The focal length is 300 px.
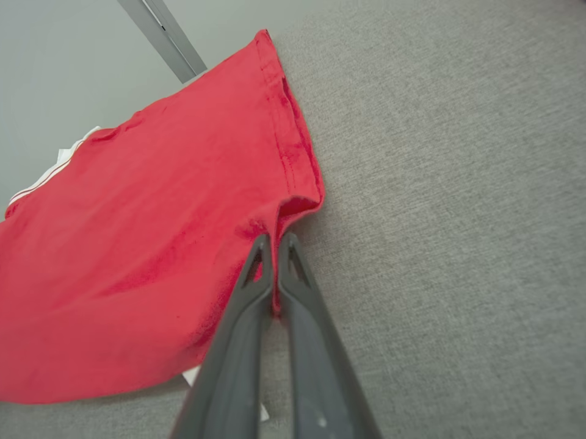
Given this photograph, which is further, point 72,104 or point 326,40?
point 72,104

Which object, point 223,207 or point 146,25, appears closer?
point 223,207

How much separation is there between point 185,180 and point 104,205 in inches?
3.63

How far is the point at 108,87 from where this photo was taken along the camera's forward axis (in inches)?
26.02

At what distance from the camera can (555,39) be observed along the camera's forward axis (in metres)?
0.164

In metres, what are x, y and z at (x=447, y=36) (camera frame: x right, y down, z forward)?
(0.099, -0.118, 0.199)

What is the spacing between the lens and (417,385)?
0.114m

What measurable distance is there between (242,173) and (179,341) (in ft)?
0.351

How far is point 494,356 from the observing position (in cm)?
11.0

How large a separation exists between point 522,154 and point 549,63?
61 mm

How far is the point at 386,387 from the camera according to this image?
0.117m

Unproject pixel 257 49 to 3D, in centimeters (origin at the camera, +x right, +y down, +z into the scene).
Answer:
(-3.4, -16.8, 29.4)

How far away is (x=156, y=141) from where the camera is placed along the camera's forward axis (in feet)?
0.910

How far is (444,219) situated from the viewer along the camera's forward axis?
13.8 centimetres

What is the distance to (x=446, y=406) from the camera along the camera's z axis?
0.355 feet

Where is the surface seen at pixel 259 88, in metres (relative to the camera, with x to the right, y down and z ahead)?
(-0.028, -0.108, 0.245)

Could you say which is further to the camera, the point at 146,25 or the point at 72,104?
the point at 72,104

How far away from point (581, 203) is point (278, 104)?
17.4 cm

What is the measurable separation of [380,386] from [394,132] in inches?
4.99

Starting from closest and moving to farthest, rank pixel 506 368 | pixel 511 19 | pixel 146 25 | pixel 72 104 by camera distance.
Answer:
pixel 506 368, pixel 511 19, pixel 146 25, pixel 72 104

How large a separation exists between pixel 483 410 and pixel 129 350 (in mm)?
155

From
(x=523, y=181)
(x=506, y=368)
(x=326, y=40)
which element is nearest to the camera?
(x=506, y=368)

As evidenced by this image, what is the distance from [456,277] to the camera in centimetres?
12.5
